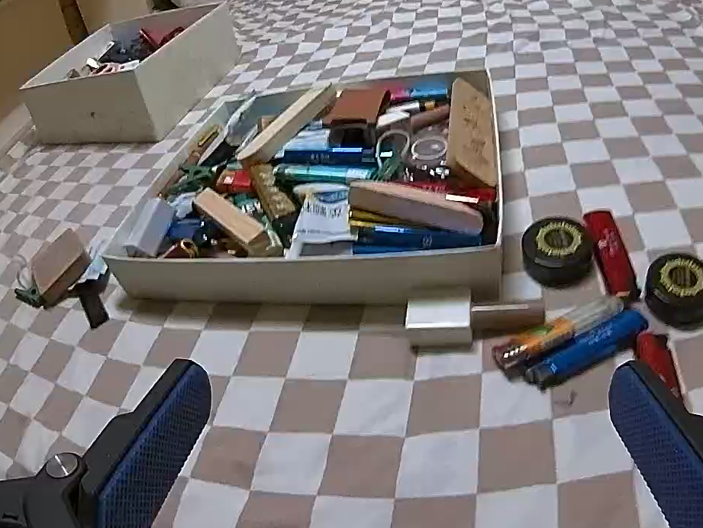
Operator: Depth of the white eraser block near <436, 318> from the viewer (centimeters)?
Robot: 27.3 centimeters
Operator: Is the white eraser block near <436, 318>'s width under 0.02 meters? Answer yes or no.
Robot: no
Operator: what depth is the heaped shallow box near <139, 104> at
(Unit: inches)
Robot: 21.2 inches
